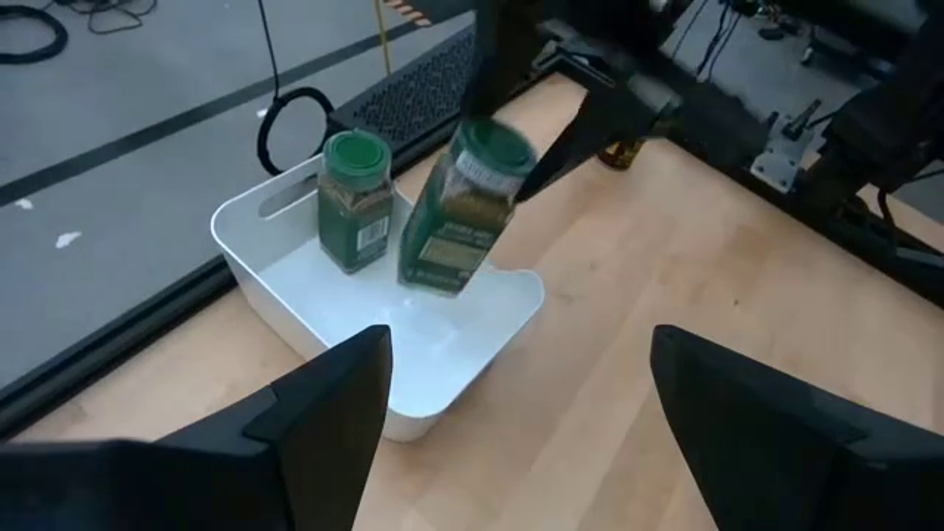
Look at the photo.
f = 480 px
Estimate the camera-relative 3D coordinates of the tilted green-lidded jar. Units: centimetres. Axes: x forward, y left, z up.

(24.6, 0.5, 3.2)

